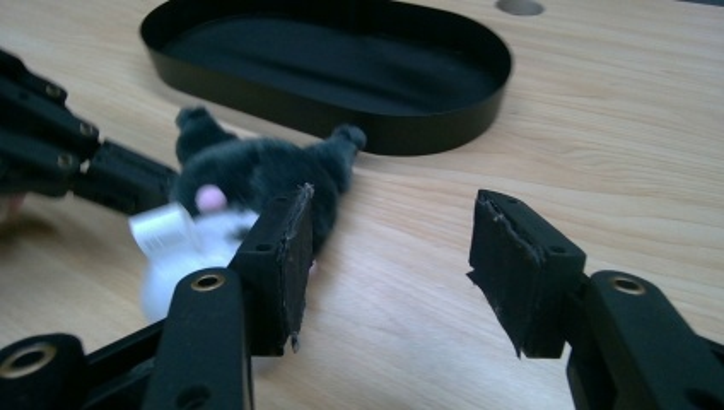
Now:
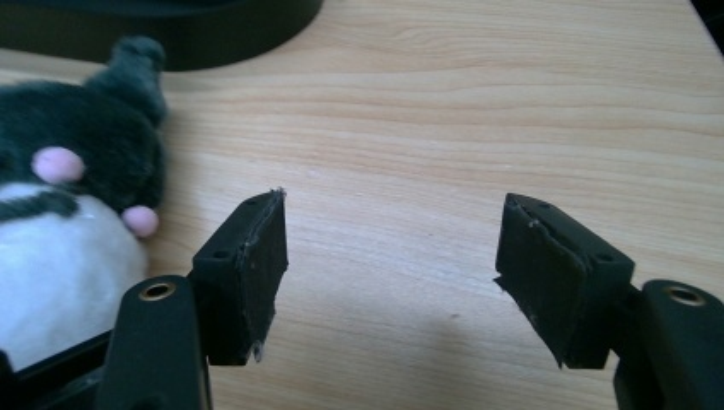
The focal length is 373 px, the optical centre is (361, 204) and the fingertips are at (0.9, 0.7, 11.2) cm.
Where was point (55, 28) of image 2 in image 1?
[300, 109]
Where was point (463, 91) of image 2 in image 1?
[636, 219]
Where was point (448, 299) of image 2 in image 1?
out of view
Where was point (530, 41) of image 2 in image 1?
[707, 180]
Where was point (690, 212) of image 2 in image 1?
out of view
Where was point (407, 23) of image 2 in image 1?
[577, 143]
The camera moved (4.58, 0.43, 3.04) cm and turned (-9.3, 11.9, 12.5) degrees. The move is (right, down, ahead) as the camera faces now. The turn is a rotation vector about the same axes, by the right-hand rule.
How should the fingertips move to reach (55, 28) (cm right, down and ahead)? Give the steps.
Match in image 1: (300, 109)
Lens distortion: small
Without the rotation = (300, 109) rotated by (9.3, -11.9, -12.5) degrees = (182, 59)
Disparity in x = 182 - 55 = 127 px
Pixels from centre = 182 - 361 = -179 px
Depth = (focal length · move right - pixels from centre · move ahead) / disparity = (373 · 4.58 - (-179) · 3.04) / 127 = (1708.34 - (-544.16)) / 127 = 2252.5 / 127 = 17.7 cm
Right of the camera ≈ -14.7 cm
Down from the camera ≈ -8.5 cm
From the fingertips = (right, down, depth) - fingertips = (-14.7, -8.5, 17.7) - (0.9, 0.7, 11.2) = (-15.6, -9.2, 6.5) cm
Between the fingers? no
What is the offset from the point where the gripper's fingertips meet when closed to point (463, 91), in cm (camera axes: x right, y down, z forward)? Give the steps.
Match in image 1: (636, 219)
Lens distortion: small
Without the rotation = (636, 219) rotated by (9.3, -11.9, -12.5) degrees = (526, 114)
Disparity in x = 526 - 463 = 63 px
Pixels from centre = 526 - 361 = 165 px
Depth = (focal length · move right - pixels from centre · move ahead) / disparity = (373 · 4.58 - 165 · 3.04) / 63 = (1708.34 - 501.6) / 63 = 1206.74 / 63 = 19.2 cm
Right of the camera = (x - centre x) · depth / focal length = (463 - 361) · 19.2 / 373 = 5.3 cm
Down from the camera = (y - centre y) · depth / focal length = (91 - 204) · 19.2 / 373 = -5.8 cm
From the fingertips = (right, down, depth) - fingertips = (5.3, -5.8, 19.2) - (0.9, 0.7, 11.2) = (4.4, -6.5, 8.0) cm
Between the fingers? no
